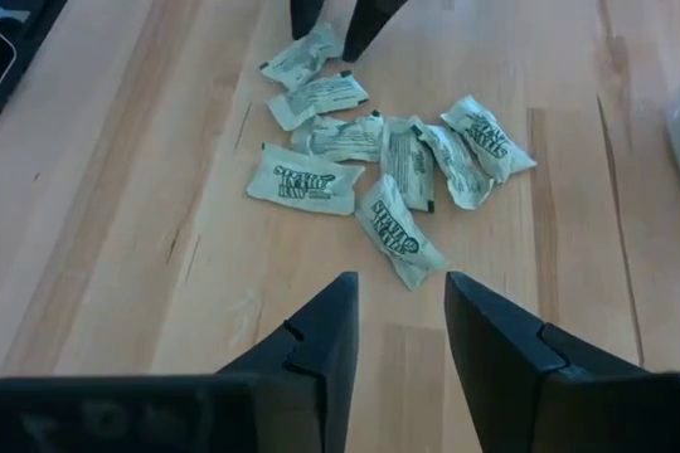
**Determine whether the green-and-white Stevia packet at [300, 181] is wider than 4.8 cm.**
no

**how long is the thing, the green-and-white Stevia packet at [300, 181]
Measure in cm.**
5.5 cm

